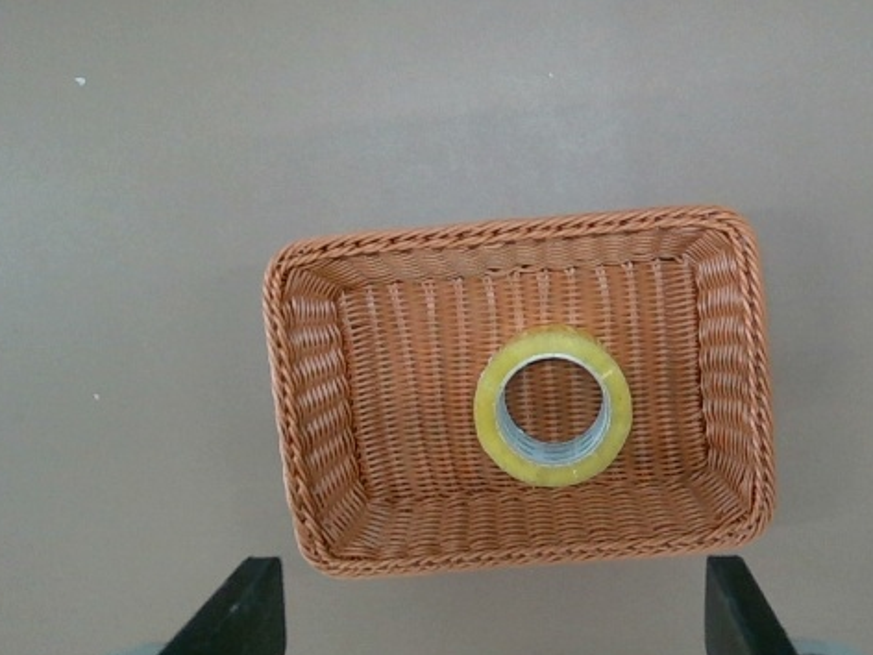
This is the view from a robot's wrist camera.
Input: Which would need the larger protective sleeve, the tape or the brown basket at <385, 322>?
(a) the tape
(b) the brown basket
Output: (b)
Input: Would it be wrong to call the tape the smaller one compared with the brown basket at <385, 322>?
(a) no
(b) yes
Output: (a)
